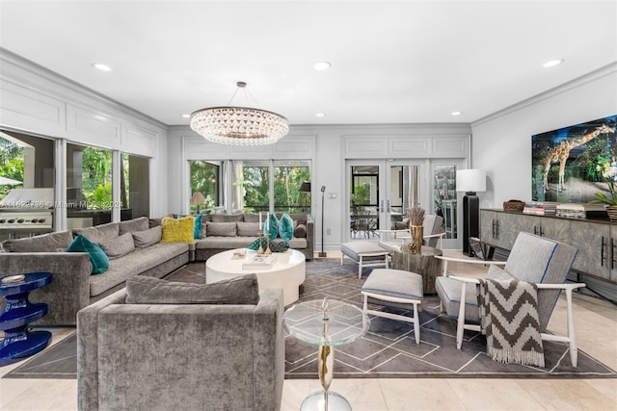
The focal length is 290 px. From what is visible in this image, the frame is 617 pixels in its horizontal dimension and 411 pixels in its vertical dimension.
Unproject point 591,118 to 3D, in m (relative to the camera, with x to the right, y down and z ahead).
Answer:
(3.45, -1.06, 3.52)

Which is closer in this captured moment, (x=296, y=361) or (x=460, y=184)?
(x=296, y=361)

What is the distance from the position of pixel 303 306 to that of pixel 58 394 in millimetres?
1630

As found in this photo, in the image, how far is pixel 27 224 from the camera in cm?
330

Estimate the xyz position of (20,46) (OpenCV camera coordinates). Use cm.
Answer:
(-275, -152, 276)

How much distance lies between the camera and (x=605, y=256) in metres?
2.90

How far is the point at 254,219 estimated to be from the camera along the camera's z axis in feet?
18.6

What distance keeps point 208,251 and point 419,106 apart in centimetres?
428

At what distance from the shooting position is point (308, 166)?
20.3ft

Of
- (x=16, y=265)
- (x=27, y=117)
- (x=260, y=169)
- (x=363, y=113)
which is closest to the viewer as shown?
(x=16, y=265)

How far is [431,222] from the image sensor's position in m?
4.34

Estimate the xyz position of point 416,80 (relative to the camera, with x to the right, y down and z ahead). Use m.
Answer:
(1.37, -1.58, 3.64)

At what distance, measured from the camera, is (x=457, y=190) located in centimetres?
557

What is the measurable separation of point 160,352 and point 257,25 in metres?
2.45

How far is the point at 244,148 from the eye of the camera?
6043 millimetres

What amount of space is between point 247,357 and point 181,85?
139 inches

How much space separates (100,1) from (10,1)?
665 millimetres

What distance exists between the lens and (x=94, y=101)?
4066mm

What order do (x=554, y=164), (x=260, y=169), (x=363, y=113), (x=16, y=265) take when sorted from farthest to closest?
(x=260, y=169) > (x=363, y=113) > (x=554, y=164) > (x=16, y=265)

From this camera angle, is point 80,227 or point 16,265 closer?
point 16,265

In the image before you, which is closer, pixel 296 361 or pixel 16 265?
pixel 296 361

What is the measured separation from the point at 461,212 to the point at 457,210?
0.08m

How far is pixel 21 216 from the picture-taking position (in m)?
3.25
